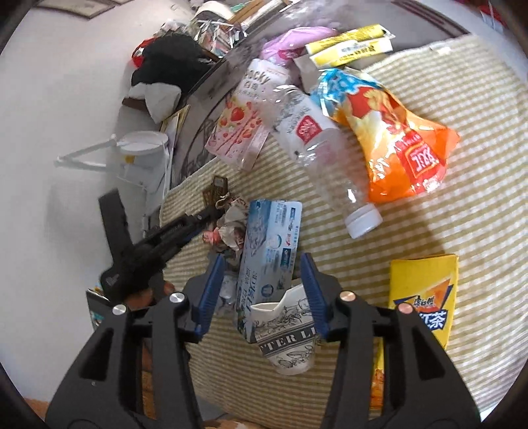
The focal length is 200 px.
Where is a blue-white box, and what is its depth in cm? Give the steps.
Position in the image: (274, 222)
Endpoints: (240, 266), (292, 275)
Apparent span = sqrt((292 - 240)^2 + (275 - 266)^2) = 53 px
Physical span: about 5.4 cm
Depth = focal length * physical span / apparent span = 200 * 5.4 / 53 = 20.4 cm
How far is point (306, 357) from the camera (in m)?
0.13
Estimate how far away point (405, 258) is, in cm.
13.9
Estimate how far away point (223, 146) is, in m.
0.28
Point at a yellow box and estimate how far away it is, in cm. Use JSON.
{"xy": [426, 283], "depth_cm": 9.6}
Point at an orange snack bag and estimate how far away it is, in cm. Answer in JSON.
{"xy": [406, 148], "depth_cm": 12.6}
